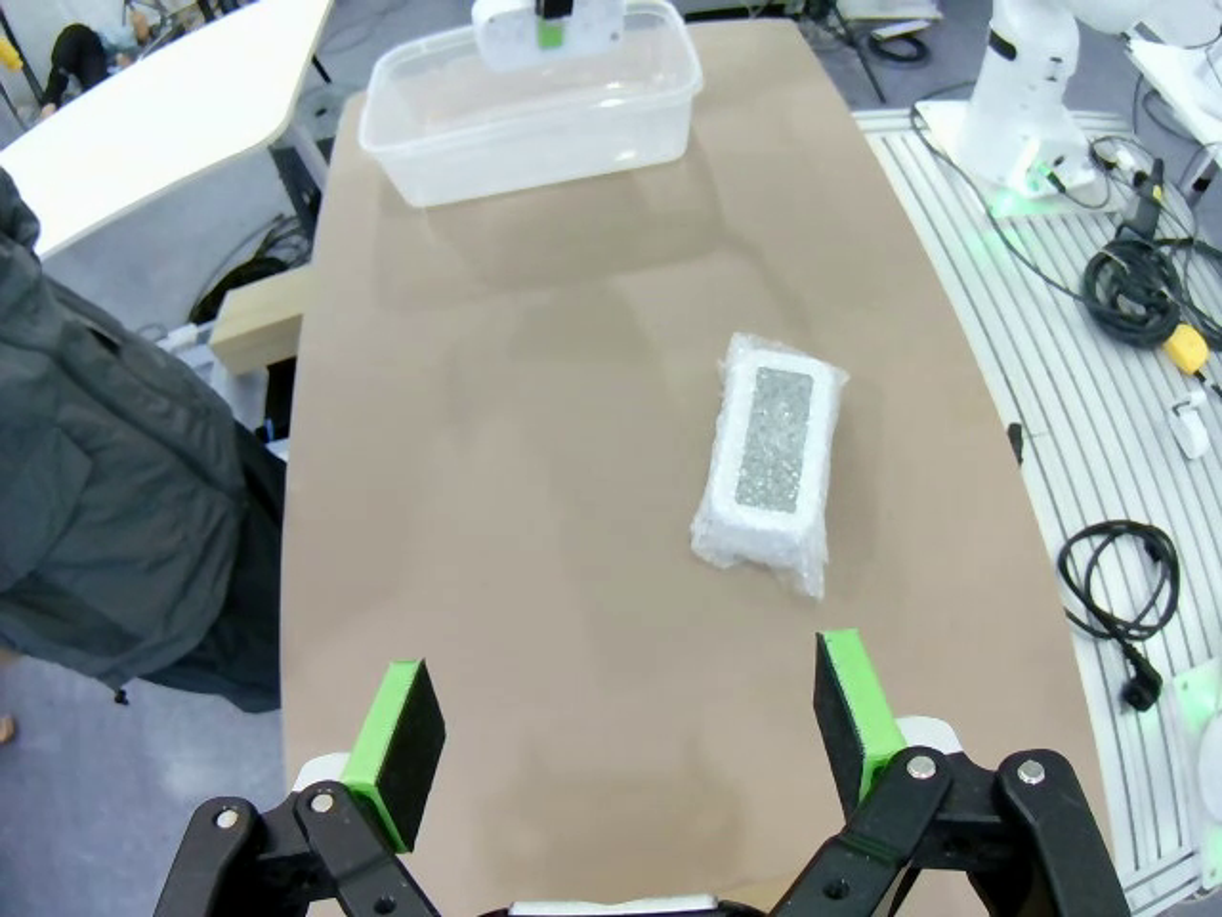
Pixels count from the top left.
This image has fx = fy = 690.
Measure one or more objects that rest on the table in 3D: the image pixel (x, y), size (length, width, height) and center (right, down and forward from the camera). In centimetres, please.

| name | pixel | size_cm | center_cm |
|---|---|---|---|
| white bubble-wrapped package | [768, 482] | [17.6, 8.7, 5.7] | [11.2, 0.5, 48.1] |

